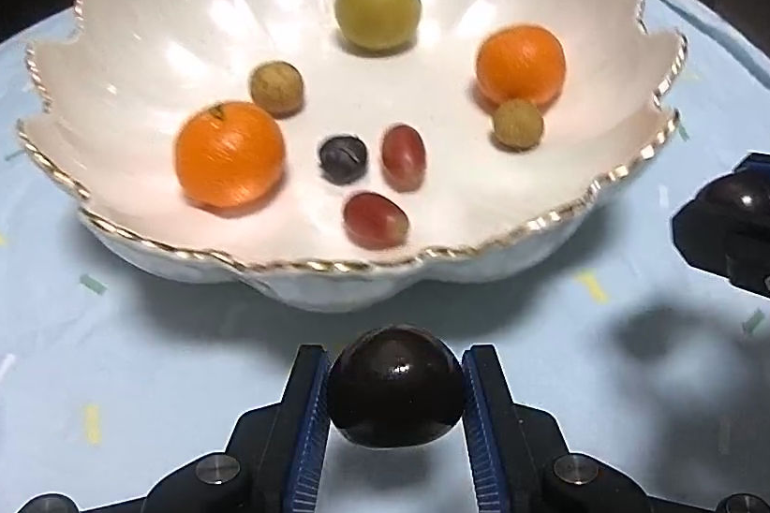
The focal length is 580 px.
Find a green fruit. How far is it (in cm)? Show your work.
Pixel: (376, 6)
Edges: (336, 16), (421, 2)
Size in pixels = √((421 − 336)² + (16 − 2)²) = 86 px
Real size ≈ 4.5 cm
Depth = focal length × real size / size in pixels = 580 × 4.5 / 86 = 30.3 cm
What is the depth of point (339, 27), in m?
0.318
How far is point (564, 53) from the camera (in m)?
0.256
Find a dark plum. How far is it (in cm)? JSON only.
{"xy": [393, 399], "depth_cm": 10.5}
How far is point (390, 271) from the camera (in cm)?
14.2
